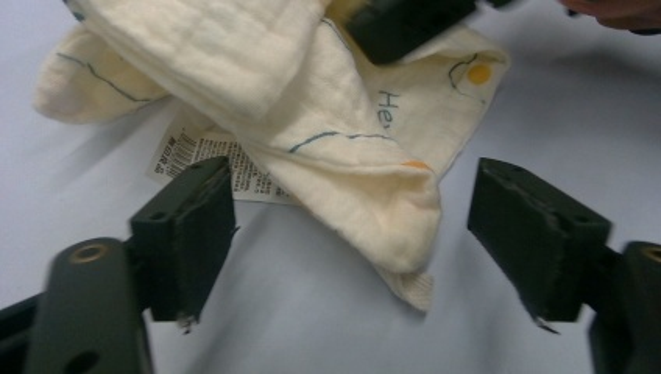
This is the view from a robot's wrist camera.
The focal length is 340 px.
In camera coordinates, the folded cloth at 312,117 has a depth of 98 mm.
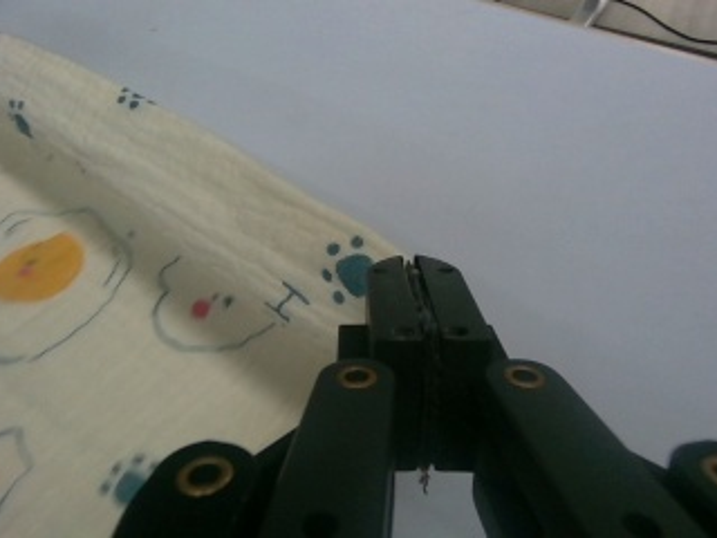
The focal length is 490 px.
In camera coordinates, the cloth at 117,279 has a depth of 192 mm.
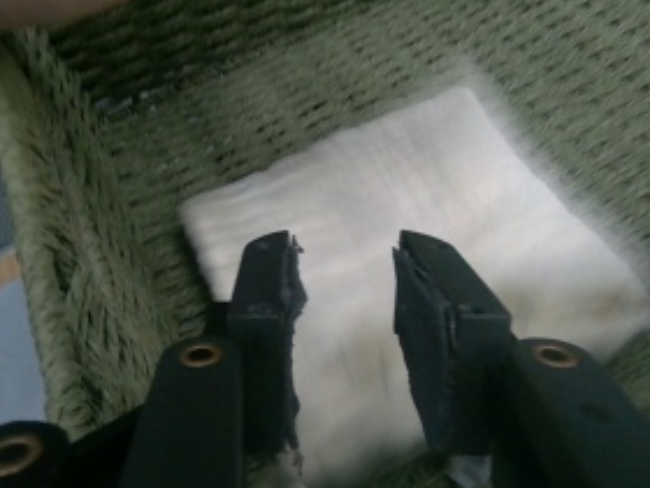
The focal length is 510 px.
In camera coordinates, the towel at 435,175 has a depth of 218 mm.
